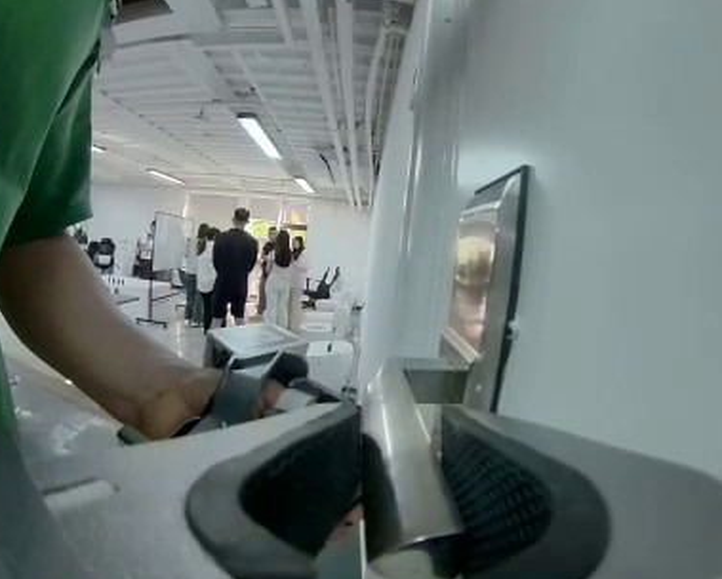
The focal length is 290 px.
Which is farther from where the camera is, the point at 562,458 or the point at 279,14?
the point at 279,14

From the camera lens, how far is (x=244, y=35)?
4.073 feet

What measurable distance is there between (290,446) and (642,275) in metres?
0.145

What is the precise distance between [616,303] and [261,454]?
0.150 m

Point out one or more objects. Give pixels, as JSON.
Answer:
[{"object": "door handle", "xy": [406, 526]}]

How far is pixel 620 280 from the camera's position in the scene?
9.9 cm

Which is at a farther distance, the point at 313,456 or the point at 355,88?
the point at 355,88

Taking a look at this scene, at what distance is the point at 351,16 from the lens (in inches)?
36.94

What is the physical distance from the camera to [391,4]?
0.866m

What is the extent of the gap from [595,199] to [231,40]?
1.968m

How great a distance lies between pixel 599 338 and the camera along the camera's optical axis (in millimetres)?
111

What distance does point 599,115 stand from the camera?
0.103 metres

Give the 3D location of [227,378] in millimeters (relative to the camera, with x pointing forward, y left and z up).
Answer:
(192, 93, -61)

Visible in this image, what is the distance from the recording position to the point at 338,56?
50.97 inches

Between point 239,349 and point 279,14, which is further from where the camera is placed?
point 279,14

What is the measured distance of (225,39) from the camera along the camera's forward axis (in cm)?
124.6

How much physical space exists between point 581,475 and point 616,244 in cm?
10.5

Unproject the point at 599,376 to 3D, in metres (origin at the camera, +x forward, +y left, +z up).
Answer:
(0.109, -0.112, -0.044)
